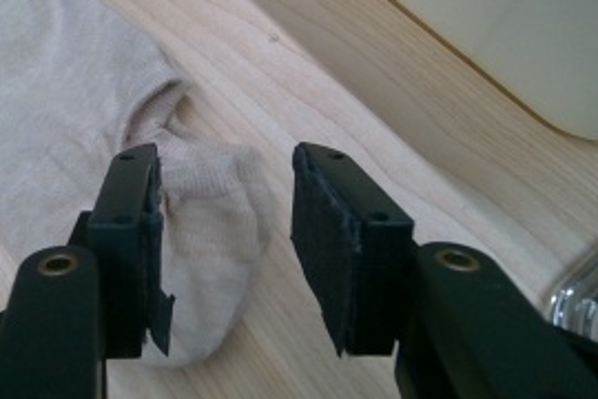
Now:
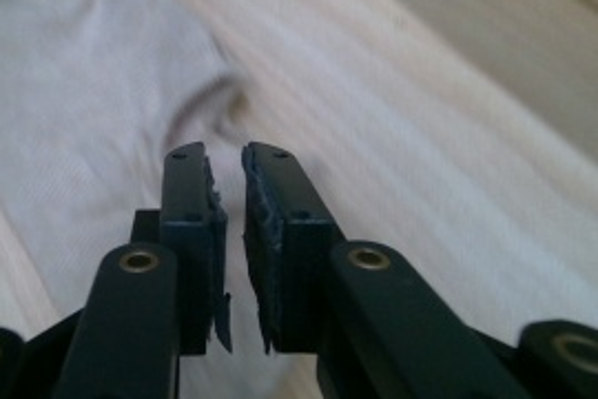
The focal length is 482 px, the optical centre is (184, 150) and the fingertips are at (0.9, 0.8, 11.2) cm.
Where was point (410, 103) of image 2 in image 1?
[279, 104]
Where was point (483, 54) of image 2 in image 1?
[337, 63]
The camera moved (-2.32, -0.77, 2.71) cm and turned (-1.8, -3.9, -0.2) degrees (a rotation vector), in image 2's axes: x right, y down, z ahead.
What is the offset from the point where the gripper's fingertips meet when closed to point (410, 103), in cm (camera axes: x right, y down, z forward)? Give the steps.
In image 1: (279, 104)
Lens distortion: small
Without the rotation = (279, 104) rotated by (1.8, 3.9, 0.2) degrees = (314, 88)
Shift in x = 314 - 410 = -96 px
Pixels from centre = 314 - 184 = 130 px
Depth = (focal length * move right - pixels from centre * move ahead) / shift = (482 * (-2.32) - 130 * 2.71) / (-96) = (-1118.24 - 352.3) / (-96) = -1470.54 / (-96) = 15.3 cm
Right of the camera = (x - centre x) * depth / focal length = (410 - 184) * 15.3 / 482 = 7.2 cm
Down from the camera = (y - centre y) * depth / focal length = (103 - 150) * 15.3 / 482 = -1.5 cm
From the fingertips = (right, down, depth) - fingertips = (7.2, -1.5, 15.3) - (0.9, 0.8, 11.2) = (6.3, -2.3, 4.1) cm
Between the fingers? no
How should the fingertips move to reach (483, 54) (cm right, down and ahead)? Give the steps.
In image 1: (337, 63)
Lens distortion: small
Without the rotation = (337, 63) rotated by (1.8, 3.9, 0.2) degrees = (375, 46)
Shift in x = 375 - 483 = -108 px
Pixels from centre = 375 - 184 = 191 px
Depth = (focal length * move right - pixels from centre * move ahead) / shift = (482 * (-2.32) - 191 * 2.71) / (-108) = (-1118.24 - 517.61) / (-108) = -1635.85 / (-108) = 15.1 cm
Right of the camera = (x - centre x) * depth / focal length = (483 - 184) * 15.1 / 482 = 9.4 cm
Down from the camera = (y - centre y) * depth / focal length = (54 - 150) * 15.1 / 482 = -3.0 cm
From the fingertips = (right, down, depth) - fingertips = (9.4, -3.0, 15.1) - (0.9, 0.8, 11.2) = (8.5, -3.8, 3.9) cm
Between the fingers? no
